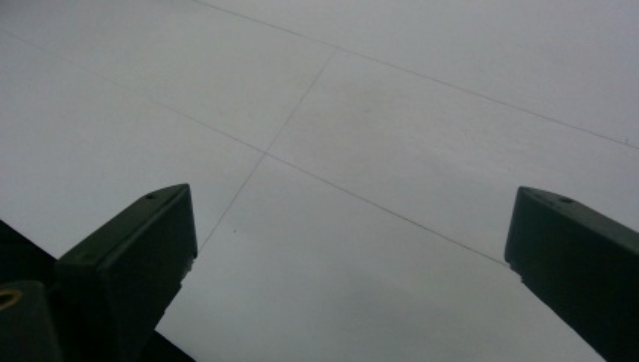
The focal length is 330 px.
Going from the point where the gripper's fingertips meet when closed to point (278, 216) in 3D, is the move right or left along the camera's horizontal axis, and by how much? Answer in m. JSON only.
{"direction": "left", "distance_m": 0.031}

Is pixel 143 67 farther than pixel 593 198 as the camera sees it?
Yes

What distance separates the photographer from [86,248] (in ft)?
0.20

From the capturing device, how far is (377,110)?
20.3cm

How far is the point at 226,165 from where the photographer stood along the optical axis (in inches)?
7.79

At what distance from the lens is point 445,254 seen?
165 mm

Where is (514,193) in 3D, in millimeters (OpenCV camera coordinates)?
(104, 7, 174)

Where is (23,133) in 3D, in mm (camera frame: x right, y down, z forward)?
(-201, -32, 222)

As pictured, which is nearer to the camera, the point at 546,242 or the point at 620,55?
the point at 546,242

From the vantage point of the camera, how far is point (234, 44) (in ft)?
0.78

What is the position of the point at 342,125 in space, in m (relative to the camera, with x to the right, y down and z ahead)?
(0.015, -0.033, 0.201)

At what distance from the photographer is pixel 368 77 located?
0.21 metres

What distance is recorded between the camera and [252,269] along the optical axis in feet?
0.56

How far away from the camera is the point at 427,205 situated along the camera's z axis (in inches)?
6.92

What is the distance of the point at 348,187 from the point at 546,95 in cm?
13.3

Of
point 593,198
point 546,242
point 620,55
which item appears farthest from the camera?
point 620,55

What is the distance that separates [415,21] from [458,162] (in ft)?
0.37

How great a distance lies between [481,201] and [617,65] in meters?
0.13

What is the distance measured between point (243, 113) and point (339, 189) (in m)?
0.08

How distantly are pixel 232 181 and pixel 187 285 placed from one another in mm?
61

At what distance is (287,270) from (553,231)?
4.82 inches

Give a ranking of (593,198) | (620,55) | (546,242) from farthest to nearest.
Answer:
(620,55) → (593,198) → (546,242)

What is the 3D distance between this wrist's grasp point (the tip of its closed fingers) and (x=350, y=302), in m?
0.07

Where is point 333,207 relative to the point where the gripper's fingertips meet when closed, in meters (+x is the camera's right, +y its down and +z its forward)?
(-0.001, 0.008, 0.068)

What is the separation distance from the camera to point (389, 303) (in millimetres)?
158

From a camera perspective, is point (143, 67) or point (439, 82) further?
point (143, 67)

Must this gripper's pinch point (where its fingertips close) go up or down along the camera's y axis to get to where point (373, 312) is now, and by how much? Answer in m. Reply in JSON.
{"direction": "down", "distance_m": 0.057}
